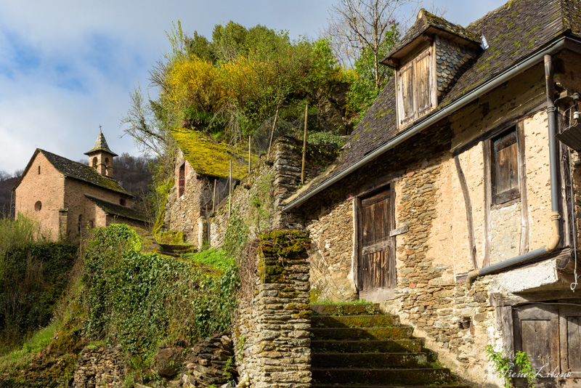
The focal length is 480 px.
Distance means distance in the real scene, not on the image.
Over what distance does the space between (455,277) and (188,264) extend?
5509 mm

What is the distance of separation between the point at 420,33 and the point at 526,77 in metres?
2.50

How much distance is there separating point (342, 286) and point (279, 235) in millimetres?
4244

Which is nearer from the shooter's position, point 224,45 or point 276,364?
point 276,364

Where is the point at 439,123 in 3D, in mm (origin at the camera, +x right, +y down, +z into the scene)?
(2565, -1223, 8375)

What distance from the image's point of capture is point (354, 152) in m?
11.1

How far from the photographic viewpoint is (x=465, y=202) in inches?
304

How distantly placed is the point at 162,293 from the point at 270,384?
5.21 metres

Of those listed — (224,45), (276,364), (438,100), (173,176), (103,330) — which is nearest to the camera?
(276,364)

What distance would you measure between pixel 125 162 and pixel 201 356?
6820 centimetres

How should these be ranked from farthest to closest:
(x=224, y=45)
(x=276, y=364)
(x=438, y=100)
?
(x=224, y=45) > (x=438, y=100) > (x=276, y=364)

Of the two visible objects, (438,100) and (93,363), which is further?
(93,363)

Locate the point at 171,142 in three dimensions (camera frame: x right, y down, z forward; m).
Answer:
(-5.81, -2.50, 23.72)

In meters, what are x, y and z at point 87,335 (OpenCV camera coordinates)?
(-5.82, 4.05, 13.90)

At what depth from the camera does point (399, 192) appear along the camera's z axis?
30.6 feet

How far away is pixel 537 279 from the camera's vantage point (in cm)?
621

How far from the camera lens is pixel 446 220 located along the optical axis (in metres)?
8.19

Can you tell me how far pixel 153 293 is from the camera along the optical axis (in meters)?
11.1

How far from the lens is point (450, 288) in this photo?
25.9 ft

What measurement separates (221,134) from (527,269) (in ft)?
54.3

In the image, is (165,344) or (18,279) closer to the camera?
(165,344)

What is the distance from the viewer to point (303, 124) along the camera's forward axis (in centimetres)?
1573

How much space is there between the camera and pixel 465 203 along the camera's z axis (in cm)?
769
